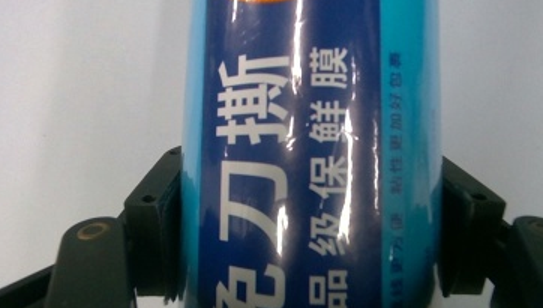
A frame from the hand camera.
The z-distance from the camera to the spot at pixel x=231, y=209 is 5.9cm.
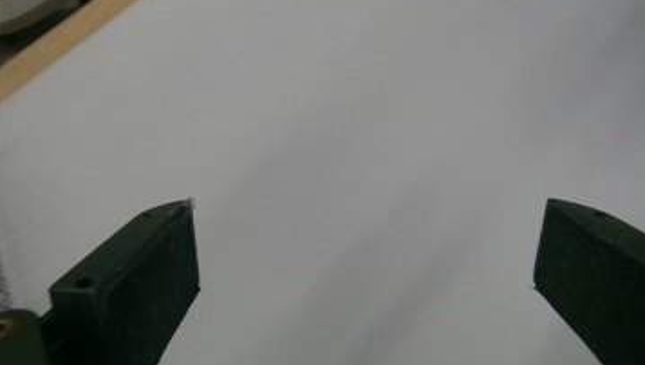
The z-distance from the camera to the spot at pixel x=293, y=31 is 30.1cm.
